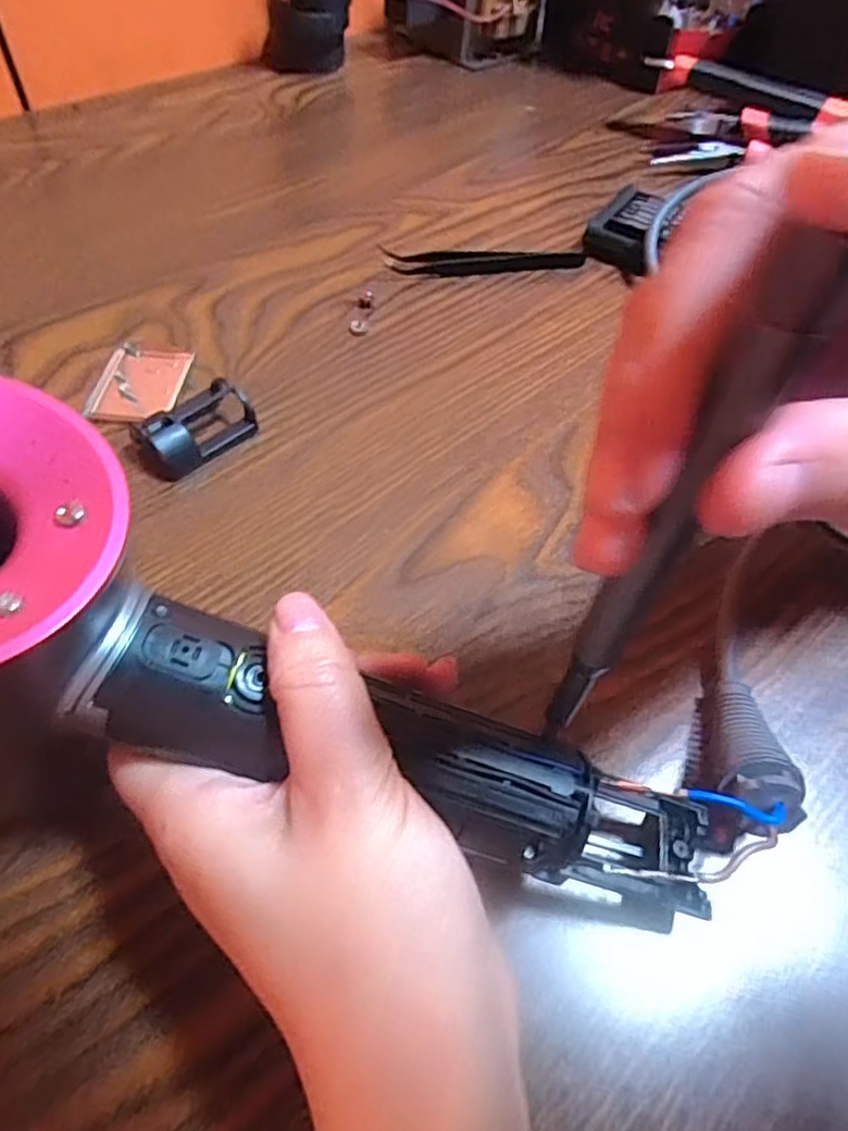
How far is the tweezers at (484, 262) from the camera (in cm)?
37.8
